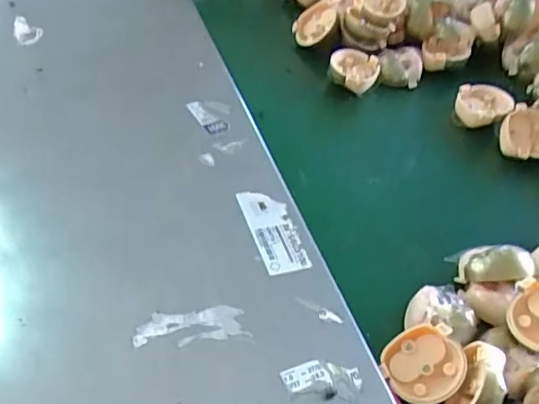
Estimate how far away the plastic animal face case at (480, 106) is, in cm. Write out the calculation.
Opposite edges: (454, 105), (515, 105)
True span: about 5.8 cm
Span in the image = 515 - 454 = 61 px
Focal length: about 540 px
Distance from the camera = focal length * true span / span in the image = 540 * 5.8 / 61 = 51.3 cm
